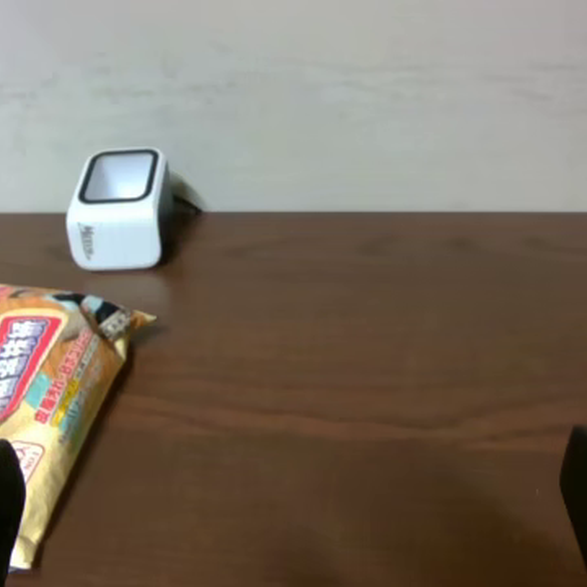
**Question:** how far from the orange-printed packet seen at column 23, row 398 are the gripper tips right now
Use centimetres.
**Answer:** 25.6 centimetres

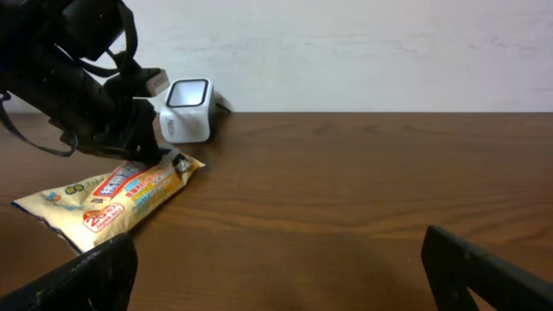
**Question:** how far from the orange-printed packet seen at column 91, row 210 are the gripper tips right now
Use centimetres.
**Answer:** 30.1 centimetres

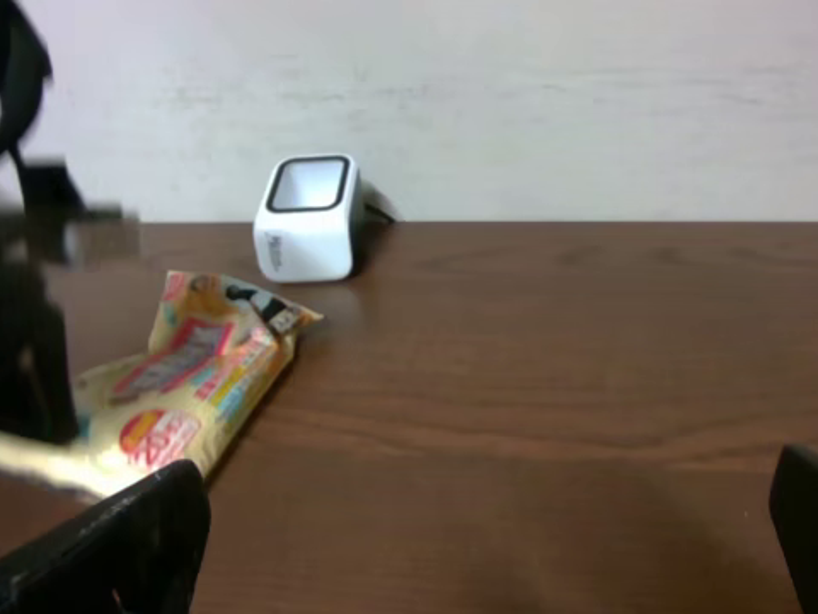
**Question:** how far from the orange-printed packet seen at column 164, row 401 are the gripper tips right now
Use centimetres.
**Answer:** 30.2 centimetres

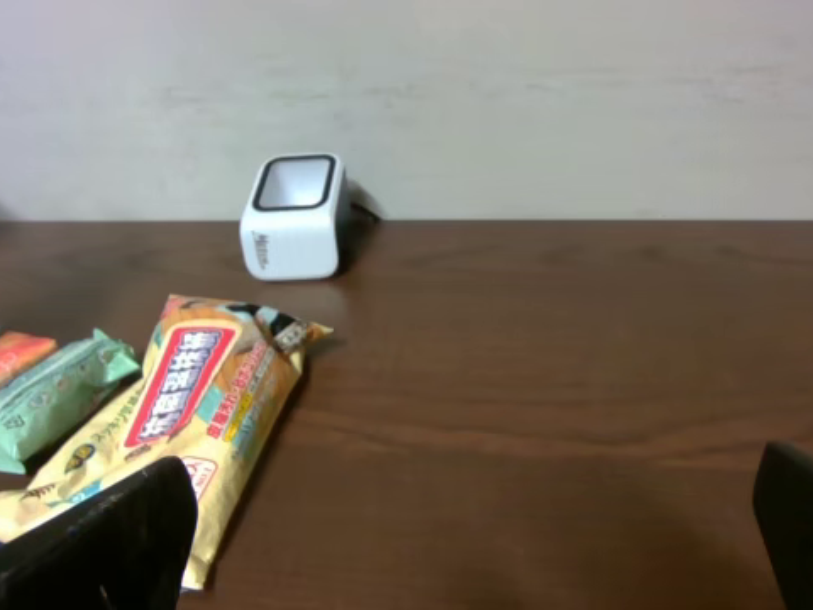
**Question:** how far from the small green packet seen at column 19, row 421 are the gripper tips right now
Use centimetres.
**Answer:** 34.6 centimetres

